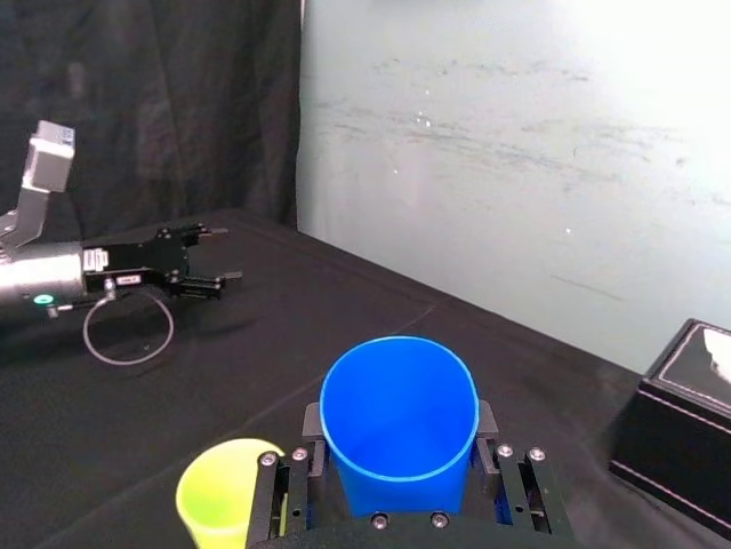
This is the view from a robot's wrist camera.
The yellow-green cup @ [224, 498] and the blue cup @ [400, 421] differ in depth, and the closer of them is the blue cup.
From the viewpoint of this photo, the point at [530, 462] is 15.1 cm away.
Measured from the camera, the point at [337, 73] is 102.8 cm away.
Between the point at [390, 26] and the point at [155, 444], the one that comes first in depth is the point at [155, 444].
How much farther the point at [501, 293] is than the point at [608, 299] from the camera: 14.8 cm.
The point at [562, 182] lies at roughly 72.8 cm from the camera.
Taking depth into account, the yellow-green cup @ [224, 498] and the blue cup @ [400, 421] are 15.4 cm apart.
